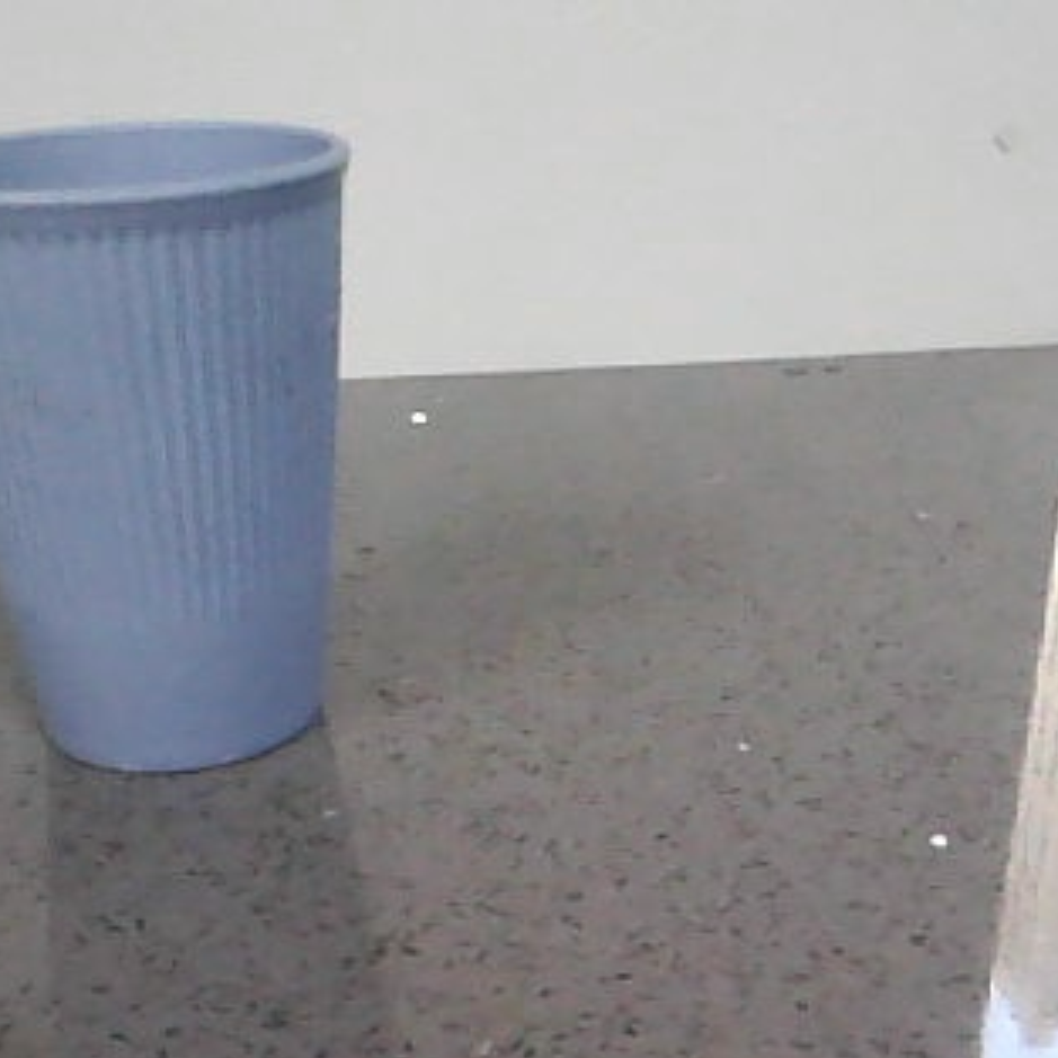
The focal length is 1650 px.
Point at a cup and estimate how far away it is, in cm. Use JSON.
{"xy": [126, 444], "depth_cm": 27.7}
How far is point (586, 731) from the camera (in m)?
0.329
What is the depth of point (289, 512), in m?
0.299
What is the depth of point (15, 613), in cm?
31.3
